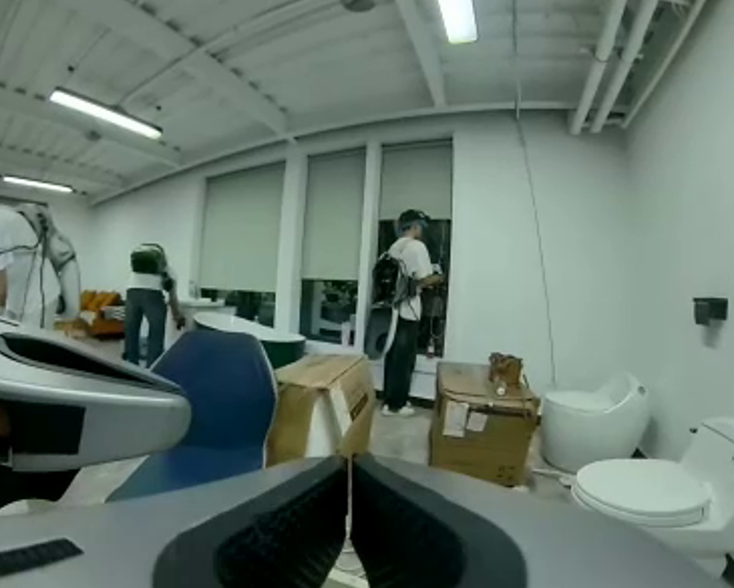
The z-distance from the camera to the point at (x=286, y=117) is 3.10m.
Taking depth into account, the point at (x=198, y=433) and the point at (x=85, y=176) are 5.73m apart.
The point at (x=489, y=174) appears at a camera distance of 2.63m.
